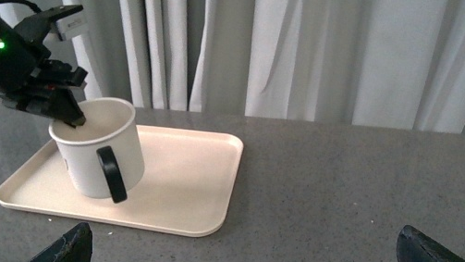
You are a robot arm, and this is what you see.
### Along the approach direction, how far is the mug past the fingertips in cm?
26.8

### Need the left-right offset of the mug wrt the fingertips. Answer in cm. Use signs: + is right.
-13.2

